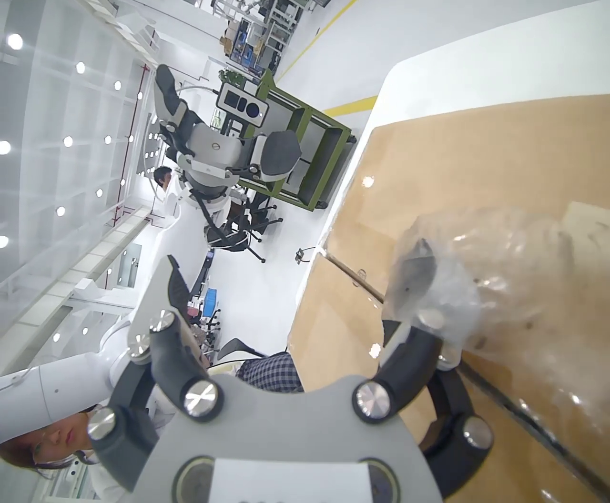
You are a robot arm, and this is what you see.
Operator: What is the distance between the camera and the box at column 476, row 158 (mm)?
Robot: 105 millimeters
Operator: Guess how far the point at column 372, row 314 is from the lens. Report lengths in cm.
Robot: 14.6 centimeters
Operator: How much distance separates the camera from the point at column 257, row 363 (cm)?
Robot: 83.2 centimeters
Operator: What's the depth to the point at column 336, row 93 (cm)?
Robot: 212.0 centimeters
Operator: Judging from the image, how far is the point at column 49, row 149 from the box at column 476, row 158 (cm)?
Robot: 602.7 centimeters
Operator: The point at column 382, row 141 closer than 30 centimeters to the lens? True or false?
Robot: true
